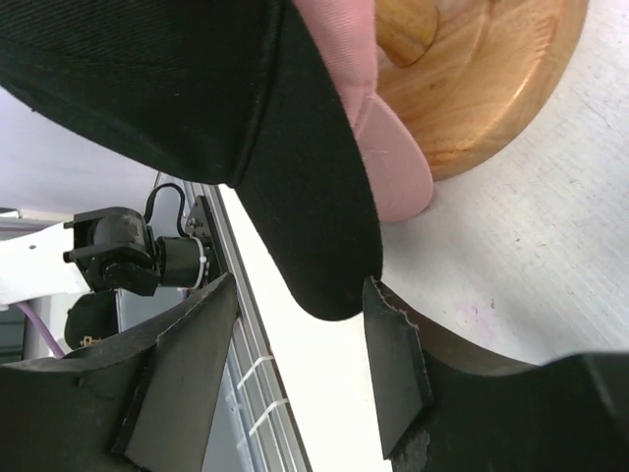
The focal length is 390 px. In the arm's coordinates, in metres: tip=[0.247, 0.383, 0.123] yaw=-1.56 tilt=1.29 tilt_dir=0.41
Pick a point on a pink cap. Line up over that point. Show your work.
Pink cap: at (393, 167)
Where the gripper would land: (317, 286)
Gap right in the image ≈ 0.010 m
Gap up in the image ≈ 0.056 m
Image right, in the arm's axes = (cos(yaw), sin(yaw)) = (cos(-1.56), sin(-1.56)) = (0.011, -1.000)
Image up, in the arm's axes = (-sin(yaw), cos(yaw)) = (1.000, 0.011)
Move = gap right * image right + gap up * image up = 0.010 * (0.011, -1.000) + 0.056 * (1.000, 0.011) = (0.056, -0.009) m
Target = tip + move = (0.247, 0.383) + (0.056, -0.009) = (0.303, 0.374) m
Length of the move = sqrt(0.056^2 + (-0.009)^2) = 0.057 m
Lined up before moving (within 0.02 m)? 0.057 >= 0.02, so no
